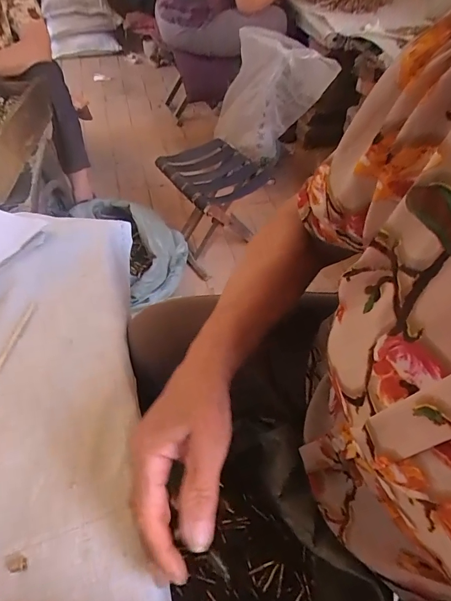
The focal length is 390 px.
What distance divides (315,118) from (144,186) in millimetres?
773

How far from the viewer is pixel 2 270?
1.577ft

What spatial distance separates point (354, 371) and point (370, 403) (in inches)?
0.98

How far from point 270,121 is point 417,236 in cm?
130.3

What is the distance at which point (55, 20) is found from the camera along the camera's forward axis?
2.18 metres

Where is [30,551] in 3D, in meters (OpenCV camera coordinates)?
(-0.156, 0.199, 0.310)

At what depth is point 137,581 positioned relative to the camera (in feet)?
0.96

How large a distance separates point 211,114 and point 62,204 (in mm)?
1072

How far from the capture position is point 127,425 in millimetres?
365

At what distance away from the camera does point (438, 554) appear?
22.4 centimetres

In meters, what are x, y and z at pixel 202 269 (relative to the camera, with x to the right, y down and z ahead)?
(-0.077, -0.105, 1.318)

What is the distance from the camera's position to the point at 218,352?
0.31m

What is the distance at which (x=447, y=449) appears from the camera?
20.7 centimetres

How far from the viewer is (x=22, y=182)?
2.915 ft

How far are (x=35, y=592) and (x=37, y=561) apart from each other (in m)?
0.02

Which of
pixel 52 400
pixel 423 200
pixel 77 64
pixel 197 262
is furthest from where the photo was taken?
pixel 77 64

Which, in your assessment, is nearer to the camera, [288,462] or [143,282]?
[288,462]

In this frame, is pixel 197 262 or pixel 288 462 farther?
pixel 197 262

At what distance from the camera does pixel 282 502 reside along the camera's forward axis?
432 mm

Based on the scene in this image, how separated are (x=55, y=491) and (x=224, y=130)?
5.037 feet

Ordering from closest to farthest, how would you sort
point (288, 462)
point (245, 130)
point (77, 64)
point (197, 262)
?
point (288, 462) < point (197, 262) < point (245, 130) < point (77, 64)

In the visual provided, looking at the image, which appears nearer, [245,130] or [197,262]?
[197,262]

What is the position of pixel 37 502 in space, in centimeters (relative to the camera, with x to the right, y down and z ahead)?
(-16.0, 17.2, 33.3)
